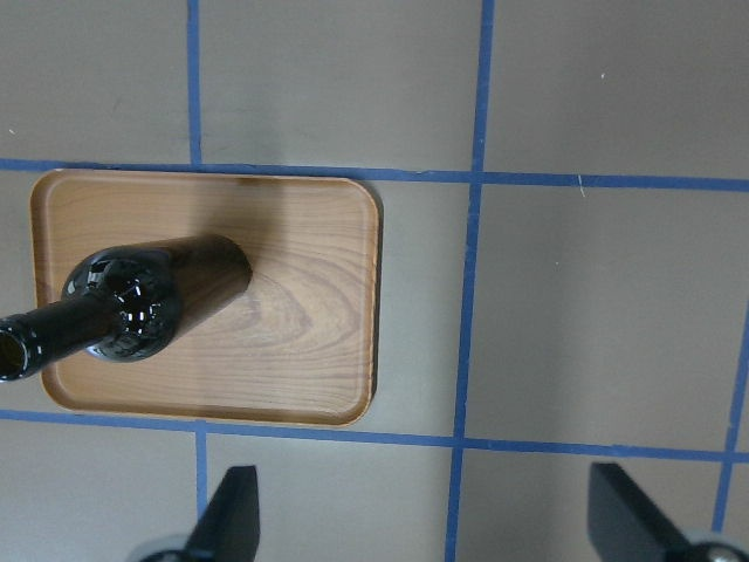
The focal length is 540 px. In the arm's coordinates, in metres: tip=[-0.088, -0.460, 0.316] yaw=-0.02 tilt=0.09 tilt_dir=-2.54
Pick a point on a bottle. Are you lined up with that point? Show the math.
Bottle: at (142, 305)
Going straight down, the gripper lands at: (418, 291)
Gap right in the image ≈ -0.161 m
Gap up in the image ≈ 0.022 m (as if seen from straight overhead; perspective puts the point's pixel below the landing spot)
Image right, in the arm's axes = (cos(yaw), sin(yaw)) = (cos(-0.02), sin(-0.02)) = (1.000, -0.020)
Image up, in the arm's axes = (-sin(yaw), cos(yaw)) = (0.020, 1.000)
Move = gap right × image right + gap up × image up = -0.161 × (1.000, -0.020) + 0.022 × (0.020, 1.000) = (-0.161, 0.025) m
Target = tip + move = (-0.088, -0.460) + (-0.161, 0.025) = (-0.249, -0.435) m
Distance to move = √((-0.161)² + 0.025²) = 0.163 m
Lined up (within 0.02 m)? 0.163 ≥ 0.02, so no
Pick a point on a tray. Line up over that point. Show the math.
Tray: at (317, 340)
Going straight down, the gripper lands at: (418, 291)
Gap right in the image ≈ -0.090 m
Gap up in the image ≈ -0.044 m
Image right, in the arm's axes = (cos(yaw), sin(yaw)) = (cos(-0.02), sin(-0.02)) = (1.000, -0.020)
Image up, in the arm's axes = (-sin(yaw), cos(yaw)) = (0.020, 1.000)
Move = gap right × image right + gap up × image up = -0.090 × (1.000, -0.020) + (-0.044) × (0.020, 1.000) = (-0.091, -0.042) m
Target = tip + move = (-0.088, -0.460) + (-0.091, -0.042) = (-0.179, -0.502) m
Distance to move = √((-0.091)² + (-0.042)²) = 0.100 m
Lined up before moving (within 0.02 m)? 0.100 ≥ 0.02, so no
